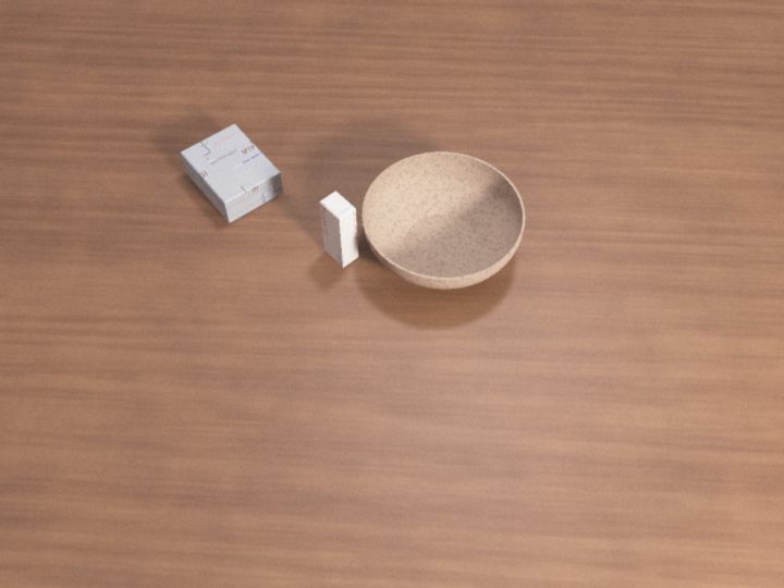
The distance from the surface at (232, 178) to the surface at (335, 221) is 10.2 cm.
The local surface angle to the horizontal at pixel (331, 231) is 90°.
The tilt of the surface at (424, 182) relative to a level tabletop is 47°.
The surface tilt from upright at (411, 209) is 61°.
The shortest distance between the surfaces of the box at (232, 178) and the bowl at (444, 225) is 7.2 cm.
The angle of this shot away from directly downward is 33°.
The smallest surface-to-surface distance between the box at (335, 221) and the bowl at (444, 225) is 0.5 cm.
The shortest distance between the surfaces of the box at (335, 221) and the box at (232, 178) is 6.2 cm.
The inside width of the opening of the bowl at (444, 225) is 10.9 cm.
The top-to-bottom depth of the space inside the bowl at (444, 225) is 3.5 cm.
